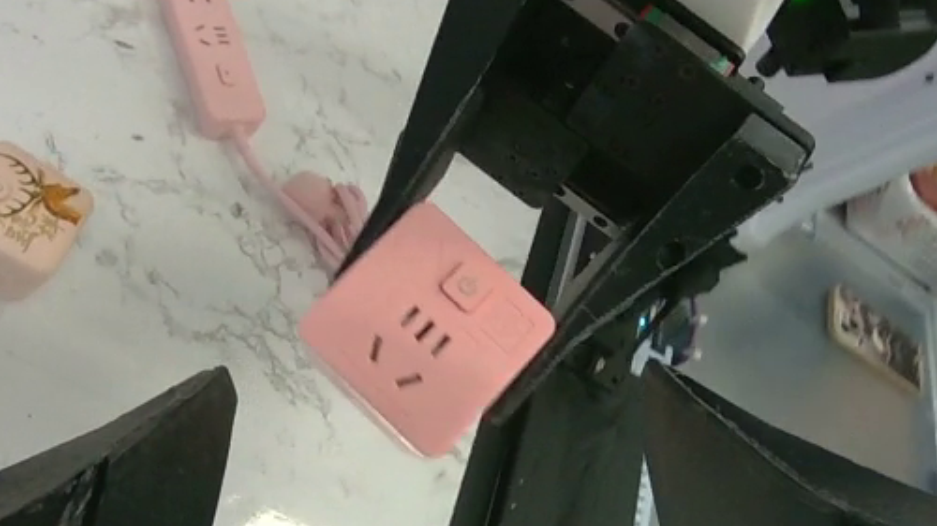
[request] Left of the end effector or right of it, where's the pink socket cube seen at (4, 231)?
A. left
B. right
[reply] A
[request] How far must I push the gripper forward so the fingertips line up with the pink socket cube seen at (4, 231)?
A. 0.042 metres
B. 0.167 metres
C. 0.332 metres
D. 0.084 metres
[reply] B
[request] If the hand keeps moving straight where it points, how far until the fingertips are level with the pink socket block seen at (424, 328)?
A. 0.036 metres
B. 0.052 metres
[reply] B
